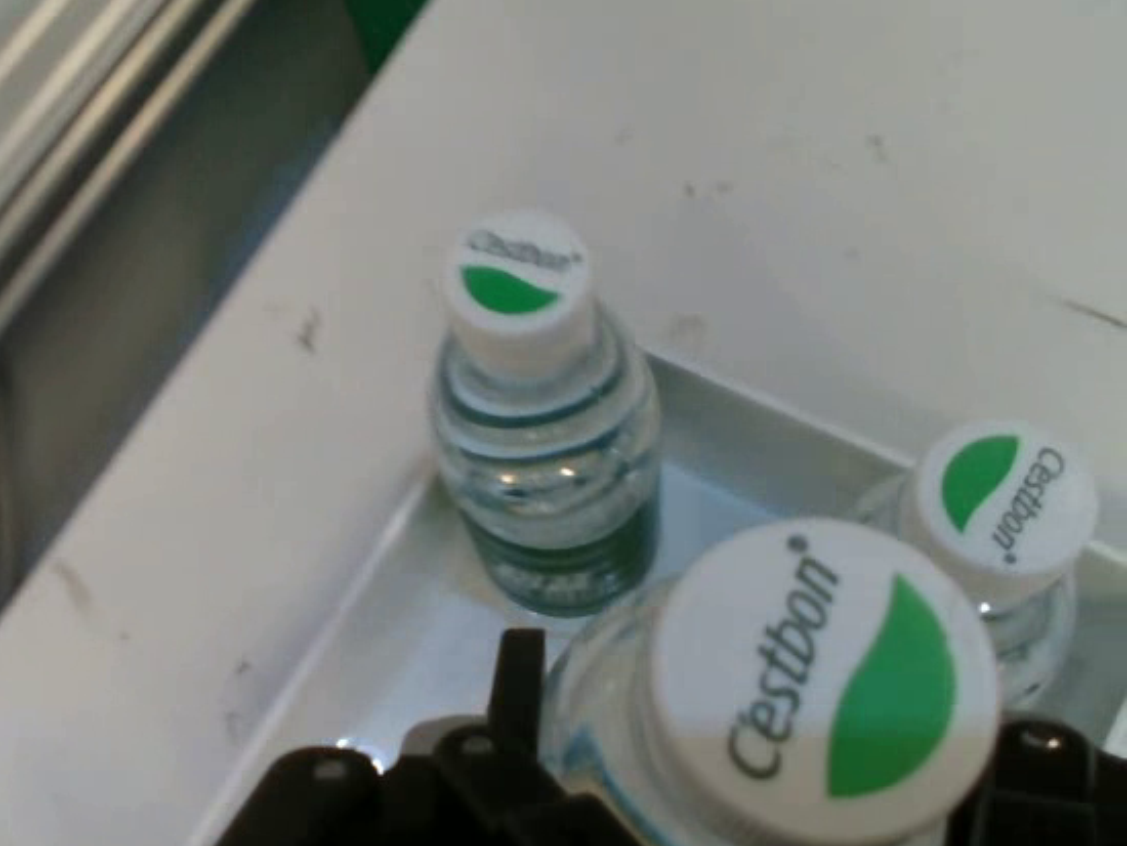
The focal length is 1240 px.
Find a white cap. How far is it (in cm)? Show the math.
Position in the image: (818, 679)
Opposite edges: (650, 690), (996, 690)
Size in pixels = 996 − 650 = 346 px
Physical size ≈ 3.7 cm
Distance = focal length × physical size ÷ size in pixels = 1240 × 3.7 ÷ 346 = 13.3 cm
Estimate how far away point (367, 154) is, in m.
0.516
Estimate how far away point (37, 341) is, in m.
0.740
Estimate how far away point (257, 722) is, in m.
0.430
